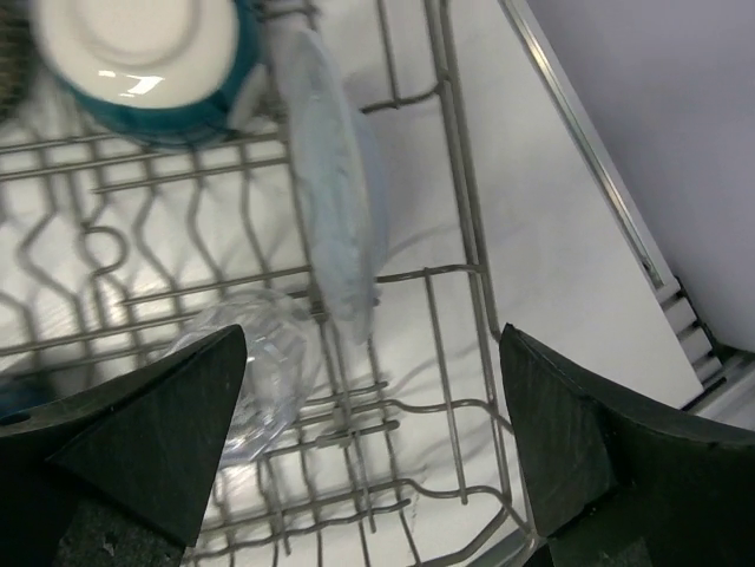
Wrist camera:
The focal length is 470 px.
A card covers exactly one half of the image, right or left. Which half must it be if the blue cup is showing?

Right.

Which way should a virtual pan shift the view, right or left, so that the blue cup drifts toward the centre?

Left.

